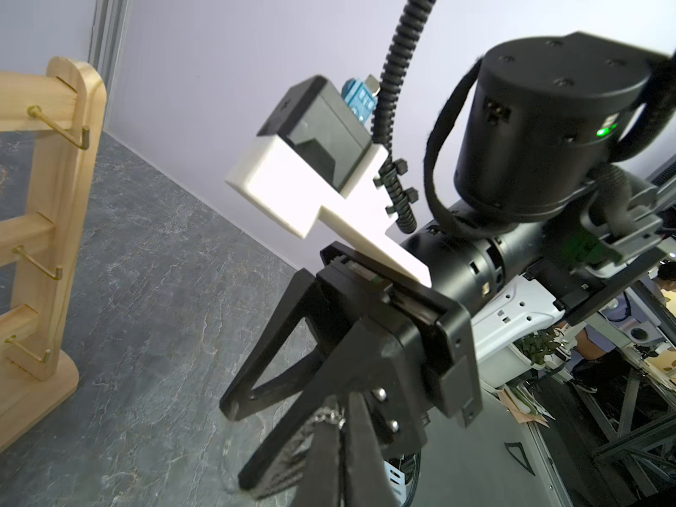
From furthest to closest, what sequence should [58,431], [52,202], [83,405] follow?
1. [83,405]
2. [58,431]
3. [52,202]

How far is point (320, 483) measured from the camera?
6.1 cm

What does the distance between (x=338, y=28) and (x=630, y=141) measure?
558 mm

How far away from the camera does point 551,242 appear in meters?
0.145

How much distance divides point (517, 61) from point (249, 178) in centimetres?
9.6

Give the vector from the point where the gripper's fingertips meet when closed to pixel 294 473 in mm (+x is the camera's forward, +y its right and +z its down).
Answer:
(3, -14, 22)

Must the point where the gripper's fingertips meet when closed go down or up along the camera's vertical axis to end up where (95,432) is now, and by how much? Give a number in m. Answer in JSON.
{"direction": "down", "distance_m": 0.111}

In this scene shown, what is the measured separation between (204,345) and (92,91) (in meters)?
0.320

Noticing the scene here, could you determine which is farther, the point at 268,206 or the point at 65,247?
the point at 65,247

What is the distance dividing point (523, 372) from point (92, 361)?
915mm

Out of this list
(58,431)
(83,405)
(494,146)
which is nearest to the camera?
(494,146)

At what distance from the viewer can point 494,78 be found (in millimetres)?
94

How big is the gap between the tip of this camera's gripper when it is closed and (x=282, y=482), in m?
0.031

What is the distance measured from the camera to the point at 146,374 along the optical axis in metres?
0.331

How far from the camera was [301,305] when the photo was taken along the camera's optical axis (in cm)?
13.3

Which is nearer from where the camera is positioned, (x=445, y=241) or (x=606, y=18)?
(x=445, y=241)

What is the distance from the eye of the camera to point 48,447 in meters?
0.249

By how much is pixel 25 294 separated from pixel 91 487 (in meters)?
0.165

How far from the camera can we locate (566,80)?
0.088 metres

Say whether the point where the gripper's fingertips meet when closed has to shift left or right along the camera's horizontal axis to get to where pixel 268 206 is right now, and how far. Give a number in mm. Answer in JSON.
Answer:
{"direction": "left", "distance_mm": 19}

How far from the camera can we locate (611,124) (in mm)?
93

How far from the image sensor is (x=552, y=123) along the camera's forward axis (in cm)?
9.1

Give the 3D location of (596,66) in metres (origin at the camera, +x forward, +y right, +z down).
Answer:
(0.090, 0.082, -0.056)

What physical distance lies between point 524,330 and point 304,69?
557 millimetres

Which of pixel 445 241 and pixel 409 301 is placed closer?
pixel 409 301

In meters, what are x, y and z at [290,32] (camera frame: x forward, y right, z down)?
(0.538, -0.091, -0.396)

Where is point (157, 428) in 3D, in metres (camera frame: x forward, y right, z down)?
(0.304, -0.192, 0.174)
